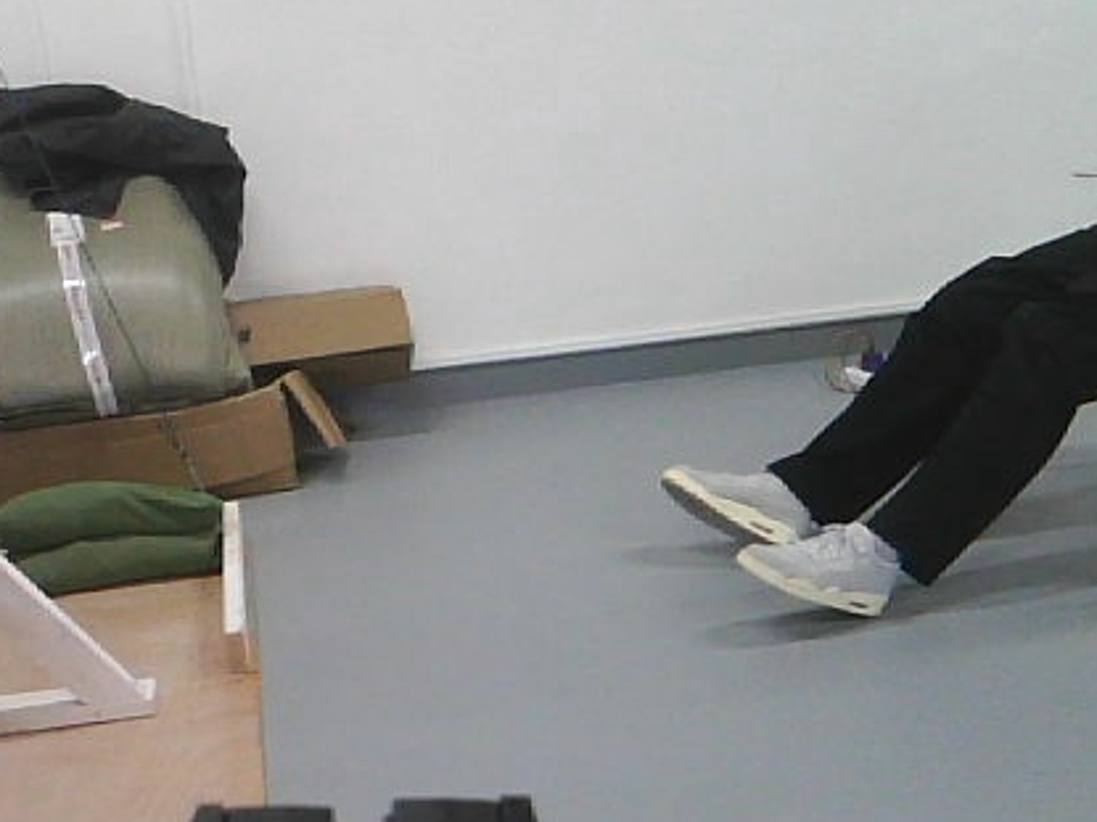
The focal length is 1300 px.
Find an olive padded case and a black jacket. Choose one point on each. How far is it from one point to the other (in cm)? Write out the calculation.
Olive padded case: pixel (101, 286), depth ≈ 287.8 cm
Black jacket: pixel (114, 144), depth ≈ 294.8 cm
Difference in the image plane ≈ 33.5 cm
Depth difference = 294.8 - 287.8 = 7.0 cm
Total distance = √(difference in the image plane² + depth difference²) = √(33.5² + 7.0²) = 34.2 cm
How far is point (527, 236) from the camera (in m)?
3.458
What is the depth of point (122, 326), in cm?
286.9
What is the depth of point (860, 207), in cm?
351.7
